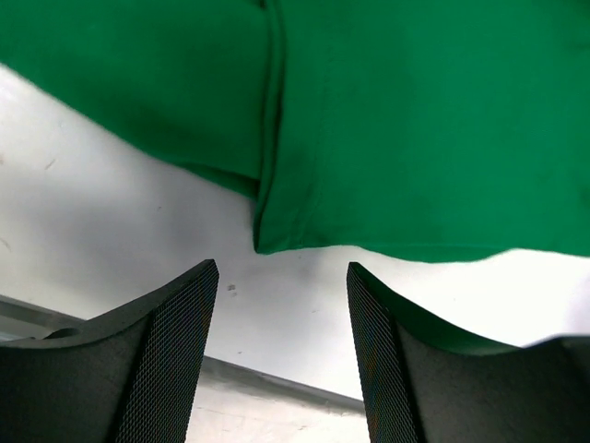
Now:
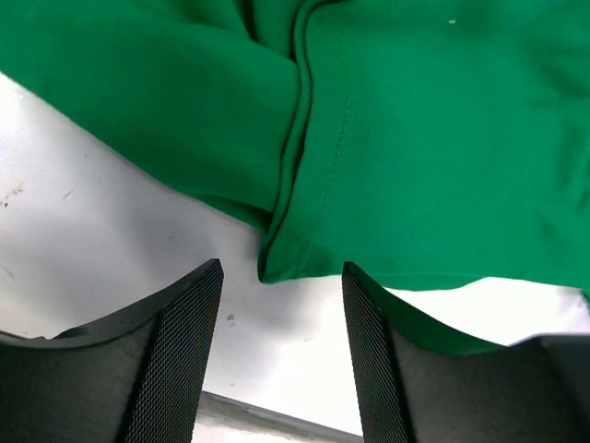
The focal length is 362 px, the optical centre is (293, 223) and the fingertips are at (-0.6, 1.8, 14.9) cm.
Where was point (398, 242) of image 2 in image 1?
[407, 209]
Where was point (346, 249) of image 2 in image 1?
[346, 219]
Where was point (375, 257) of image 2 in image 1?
[381, 225]
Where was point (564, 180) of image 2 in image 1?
out of view
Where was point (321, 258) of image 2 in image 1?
[319, 229]
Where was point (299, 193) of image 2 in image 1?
[283, 159]
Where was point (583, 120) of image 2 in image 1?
out of view
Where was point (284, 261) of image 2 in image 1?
[279, 232]
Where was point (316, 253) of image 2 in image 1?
[313, 223]
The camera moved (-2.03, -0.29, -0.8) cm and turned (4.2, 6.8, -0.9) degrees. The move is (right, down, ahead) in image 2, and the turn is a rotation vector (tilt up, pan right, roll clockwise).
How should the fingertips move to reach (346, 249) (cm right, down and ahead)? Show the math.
Match in image 1: (346, 219)
Lens distortion: small
Corrected for the turn = (346, 219) rotated by (-4.2, -6.8, 0.9) degrees = (303, 246)
Disparity in x = 303 - 346 = -43 px
Pixels from centre = 303 - 293 = 10 px
Depth = (focal length × move right - pixels from centre × move ahead) / disparity = (362 × (-2.03) - 10 × (-0.8)) / (-43) = (-734.86 - (-8)) / (-43) = -726.86 / (-43) = 16.9 cm
Right of the camera = (x - centre x) × depth / focal length = (346 - 293) × 16.9 / 362 = 2.5 cm
Down from the camera = (y - centre y) × depth / focal length = (249 - 223) × 16.9 / 362 = 1.2 cm
From the fingertips = (right, down, depth) - fingertips = (2.5, 1.2, 16.9) - (-0.6, 1.8, 14.9) = (3.1, -0.6, 2.0) cm
If I closed now, would that point be between the fingertips? no
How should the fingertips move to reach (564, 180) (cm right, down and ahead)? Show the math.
Match in image 1: out of view, so can't triangulate
Depth ≈ 20.2 cm
Right of the camera ≈ 15.4 cm
Down from the camera ≈ -2.5 cm
From the fingertips = (right, down, depth) - fingertips = (15.4, -2.5, 20.2) - (-0.6, 1.8, 14.9) = (16.0, -4.3, 5.3) cm
If I closed now, would that point be between the fingertips? no
